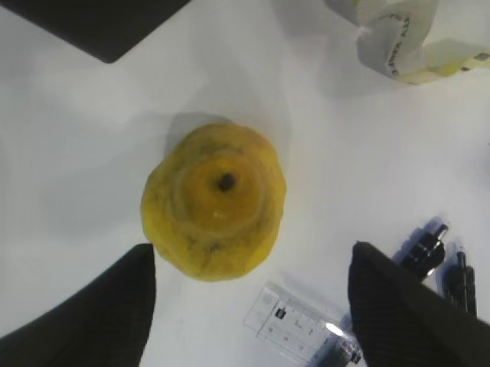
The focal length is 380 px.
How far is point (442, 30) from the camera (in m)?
0.20
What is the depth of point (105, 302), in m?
0.08
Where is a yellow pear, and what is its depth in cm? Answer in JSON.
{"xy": [213, 199], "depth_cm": 12.8}
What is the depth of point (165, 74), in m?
0.20
